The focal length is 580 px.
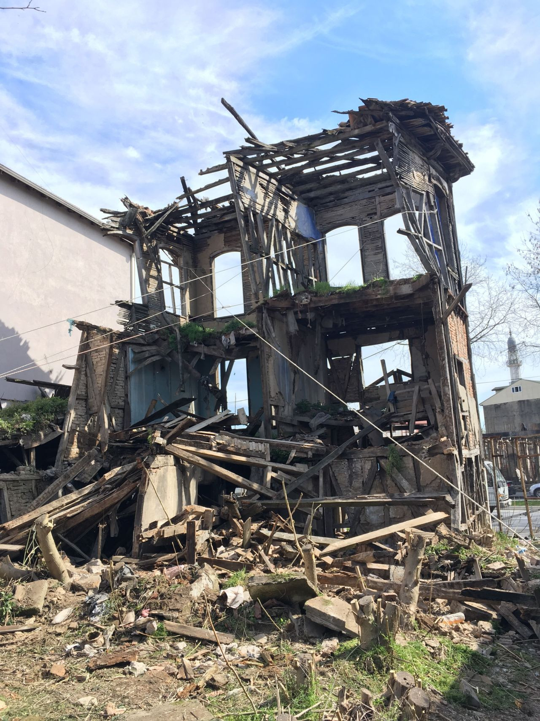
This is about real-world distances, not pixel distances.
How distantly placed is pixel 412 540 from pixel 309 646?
182 centimetres

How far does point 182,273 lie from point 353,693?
1692 cm

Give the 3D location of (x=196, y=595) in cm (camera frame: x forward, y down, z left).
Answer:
(784, 319, 100)

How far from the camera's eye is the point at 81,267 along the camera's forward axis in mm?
21938

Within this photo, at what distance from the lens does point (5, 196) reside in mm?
18969

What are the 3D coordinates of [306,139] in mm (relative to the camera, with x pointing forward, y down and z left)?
(16078, -6134, -1003)

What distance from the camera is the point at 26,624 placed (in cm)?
767

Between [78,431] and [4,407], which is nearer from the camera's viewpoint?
[78,431]

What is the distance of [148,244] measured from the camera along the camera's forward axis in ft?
63.8

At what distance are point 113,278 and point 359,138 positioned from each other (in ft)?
39.2

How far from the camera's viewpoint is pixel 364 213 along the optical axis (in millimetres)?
18203

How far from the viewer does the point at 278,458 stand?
13773 millimetres

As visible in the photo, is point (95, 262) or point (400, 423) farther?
point (95, 262)

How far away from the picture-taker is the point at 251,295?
19.0m

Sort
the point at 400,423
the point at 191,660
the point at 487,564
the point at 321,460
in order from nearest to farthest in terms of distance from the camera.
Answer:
the point at 191,660
the point at 487,564
the point at 321,460
the point at 400,423

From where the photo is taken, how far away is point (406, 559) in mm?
7281

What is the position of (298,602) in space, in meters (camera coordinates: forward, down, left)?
(7.50, 3.14, -0.37)

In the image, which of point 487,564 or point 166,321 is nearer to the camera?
point 487,564

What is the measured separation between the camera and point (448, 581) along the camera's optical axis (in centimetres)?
804

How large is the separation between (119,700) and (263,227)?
14.4 m

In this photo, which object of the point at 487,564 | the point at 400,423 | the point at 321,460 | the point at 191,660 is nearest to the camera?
the point at 191,660

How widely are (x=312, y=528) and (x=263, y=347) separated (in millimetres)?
5203

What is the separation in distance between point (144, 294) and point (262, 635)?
45.0 feet
